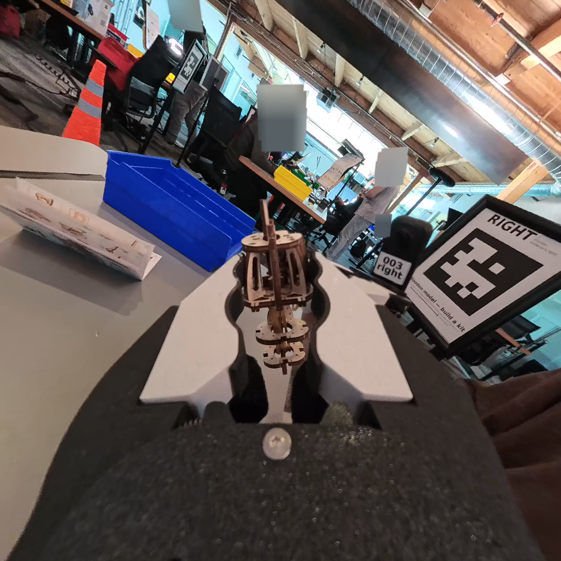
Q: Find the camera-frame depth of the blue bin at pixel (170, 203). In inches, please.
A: 18.2 inches
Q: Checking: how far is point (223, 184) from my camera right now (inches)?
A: 80.4 inches
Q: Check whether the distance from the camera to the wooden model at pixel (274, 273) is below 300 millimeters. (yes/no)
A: Yes
